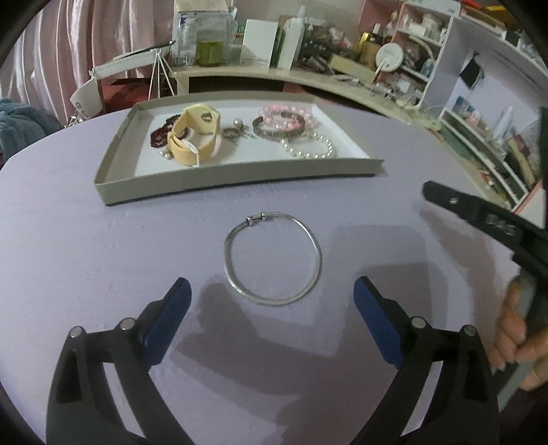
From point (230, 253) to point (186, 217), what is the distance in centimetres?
4.7

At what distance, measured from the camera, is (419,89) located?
649mm

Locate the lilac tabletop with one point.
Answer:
(103, 257)

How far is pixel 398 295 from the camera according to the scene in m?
0.143

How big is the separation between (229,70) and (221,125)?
45.2 centimetres

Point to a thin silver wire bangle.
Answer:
[273, 258]

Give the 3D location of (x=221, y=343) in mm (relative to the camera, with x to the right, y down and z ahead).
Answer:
(-31, 70, 107)

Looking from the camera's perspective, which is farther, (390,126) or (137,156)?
(390,126)

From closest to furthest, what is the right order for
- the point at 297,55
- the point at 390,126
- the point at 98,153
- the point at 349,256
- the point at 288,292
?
the point at 288,292, the point at 349,256, the point at 98,153, the point at 390,126, the point at 297,55

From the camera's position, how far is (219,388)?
8.9 centimetres

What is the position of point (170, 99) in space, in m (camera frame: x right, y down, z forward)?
(-0.154, -0.186, 0.247)

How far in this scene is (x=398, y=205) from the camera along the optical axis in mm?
213

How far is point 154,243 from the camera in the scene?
0.138 m

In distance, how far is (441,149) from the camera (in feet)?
1.406

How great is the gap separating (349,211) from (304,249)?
6.7cm

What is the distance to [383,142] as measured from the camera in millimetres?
319

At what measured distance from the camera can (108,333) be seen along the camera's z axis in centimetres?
5.4

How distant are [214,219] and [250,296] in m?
0.067

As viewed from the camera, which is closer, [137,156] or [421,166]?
[137,156]
